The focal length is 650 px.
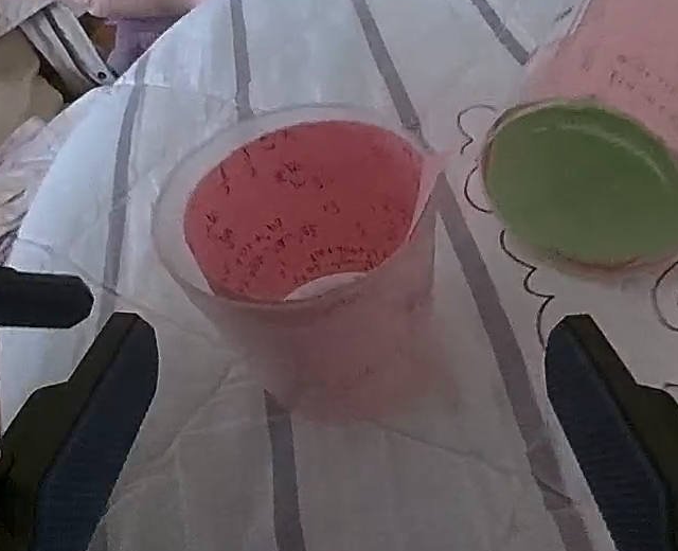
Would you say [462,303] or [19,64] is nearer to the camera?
[462,303]

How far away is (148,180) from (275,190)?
0.111m

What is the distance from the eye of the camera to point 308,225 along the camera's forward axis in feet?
0.647

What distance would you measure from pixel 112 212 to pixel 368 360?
15.3 cm

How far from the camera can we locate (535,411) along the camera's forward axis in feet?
0.559

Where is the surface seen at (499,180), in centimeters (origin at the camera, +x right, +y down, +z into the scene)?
(4.6, -2.7, 18.4)

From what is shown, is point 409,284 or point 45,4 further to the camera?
point 45,4

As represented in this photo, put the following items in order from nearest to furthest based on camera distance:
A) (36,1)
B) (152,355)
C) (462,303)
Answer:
(152,355)
(462,303)
(36,1)

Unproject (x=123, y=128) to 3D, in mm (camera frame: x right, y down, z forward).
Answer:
(-106, -69, 303)

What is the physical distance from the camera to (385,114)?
26.7 centimetres

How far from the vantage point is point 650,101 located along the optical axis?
150 mm

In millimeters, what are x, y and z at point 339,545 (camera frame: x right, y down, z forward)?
(0, 70, 160)

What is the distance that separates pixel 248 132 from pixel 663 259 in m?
0.132

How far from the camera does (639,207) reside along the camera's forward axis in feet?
0.538

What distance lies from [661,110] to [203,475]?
160 millimetres

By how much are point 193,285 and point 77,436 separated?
59 mm

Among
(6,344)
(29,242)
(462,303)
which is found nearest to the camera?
(462,303)

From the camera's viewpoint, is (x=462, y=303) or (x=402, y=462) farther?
(x=462, y=303)

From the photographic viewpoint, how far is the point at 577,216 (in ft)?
0.583

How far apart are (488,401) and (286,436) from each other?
0.057 meters

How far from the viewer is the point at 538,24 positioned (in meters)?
0.284

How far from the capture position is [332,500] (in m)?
0.168

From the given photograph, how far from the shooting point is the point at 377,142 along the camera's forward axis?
6.47 inches
